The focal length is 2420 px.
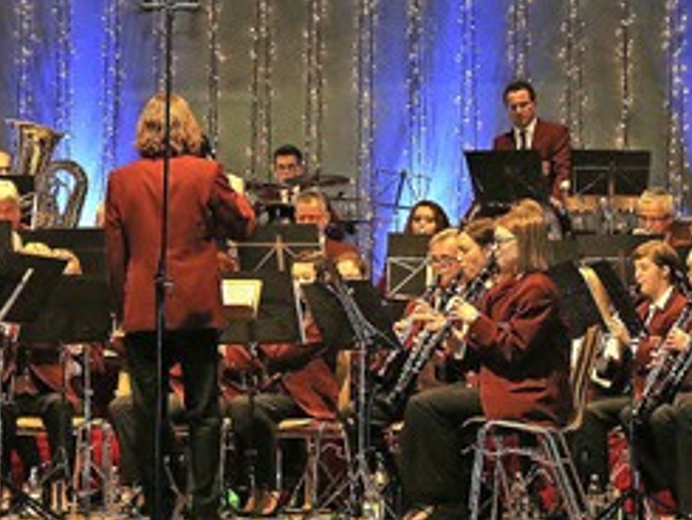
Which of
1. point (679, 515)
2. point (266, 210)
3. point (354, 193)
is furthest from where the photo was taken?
point (354, 193)

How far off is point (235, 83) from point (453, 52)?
4.92 feet

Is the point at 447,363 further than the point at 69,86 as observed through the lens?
No

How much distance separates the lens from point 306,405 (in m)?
11.0

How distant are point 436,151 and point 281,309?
6.62 m

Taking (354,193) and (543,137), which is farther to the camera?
(354,193)

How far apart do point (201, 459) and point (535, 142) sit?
15.0 feet

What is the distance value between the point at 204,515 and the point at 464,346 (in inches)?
52.2

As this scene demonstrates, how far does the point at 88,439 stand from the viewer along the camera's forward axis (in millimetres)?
10274

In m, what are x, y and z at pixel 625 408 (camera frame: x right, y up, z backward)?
(1.20, -0.64, -10.51)

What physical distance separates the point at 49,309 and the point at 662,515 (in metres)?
3.17

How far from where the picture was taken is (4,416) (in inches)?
416

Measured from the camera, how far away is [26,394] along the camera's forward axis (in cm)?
1113

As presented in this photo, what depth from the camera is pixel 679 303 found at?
34.7 ft

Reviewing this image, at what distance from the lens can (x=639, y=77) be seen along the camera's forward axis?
54.0 ft

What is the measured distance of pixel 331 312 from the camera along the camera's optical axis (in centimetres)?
992

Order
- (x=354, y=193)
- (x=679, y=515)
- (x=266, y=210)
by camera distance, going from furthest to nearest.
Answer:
(x=354, y=193) → (x=266, y=210) → (x=679, y=515)

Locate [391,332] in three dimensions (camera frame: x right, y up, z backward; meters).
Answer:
(0.18, -0.29, -9.87)

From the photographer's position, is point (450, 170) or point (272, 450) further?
point (450, 170)

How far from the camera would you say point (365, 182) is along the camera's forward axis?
16.4 metres

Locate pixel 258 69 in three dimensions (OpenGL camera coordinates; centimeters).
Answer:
(-60, 130, -1652)

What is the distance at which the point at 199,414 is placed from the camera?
962 cm

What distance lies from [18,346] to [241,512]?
4.17 feet
